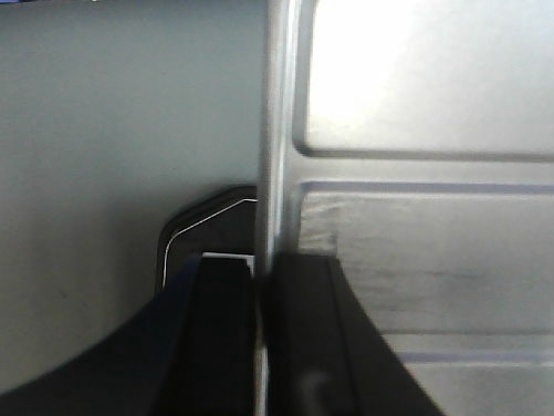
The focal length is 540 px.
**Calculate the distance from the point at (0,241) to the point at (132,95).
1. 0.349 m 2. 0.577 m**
1

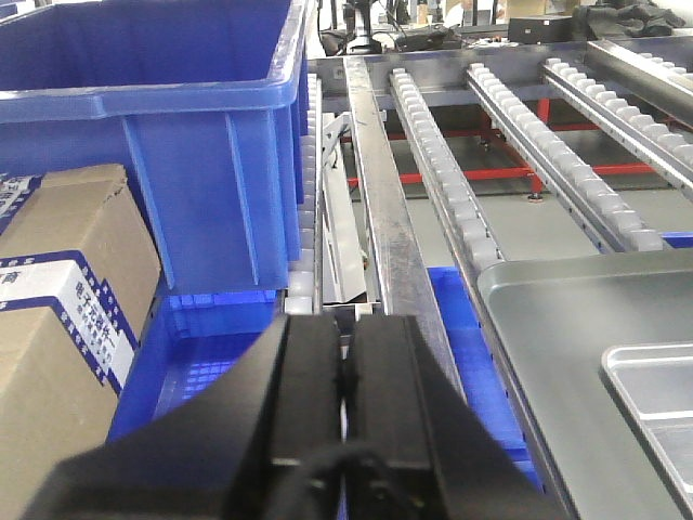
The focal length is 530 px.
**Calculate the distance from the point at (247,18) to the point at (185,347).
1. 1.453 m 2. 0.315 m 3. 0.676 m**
3

